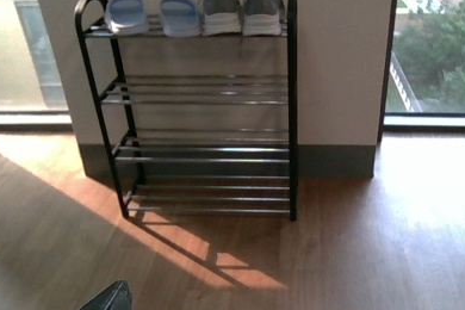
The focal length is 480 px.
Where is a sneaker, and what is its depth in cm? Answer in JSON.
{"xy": [264, 6], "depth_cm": 106.8}
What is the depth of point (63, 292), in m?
1.05
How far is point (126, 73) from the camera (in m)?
1.29
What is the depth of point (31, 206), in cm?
131.3
